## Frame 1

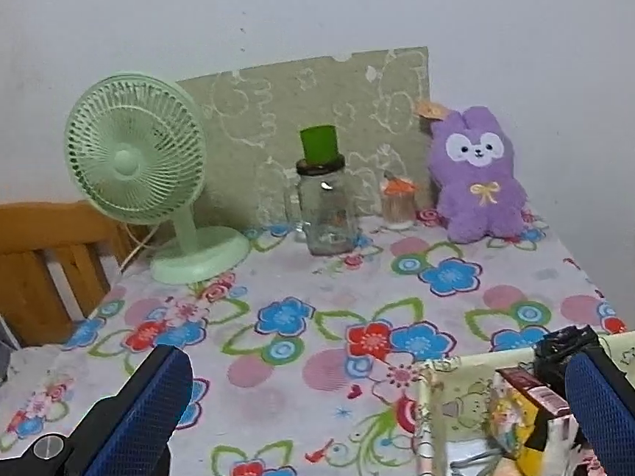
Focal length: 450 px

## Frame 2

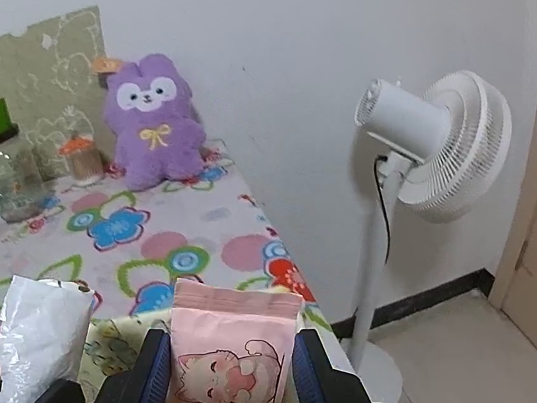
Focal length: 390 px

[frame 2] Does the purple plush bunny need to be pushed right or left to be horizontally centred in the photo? right
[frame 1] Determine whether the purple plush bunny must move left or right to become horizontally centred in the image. left
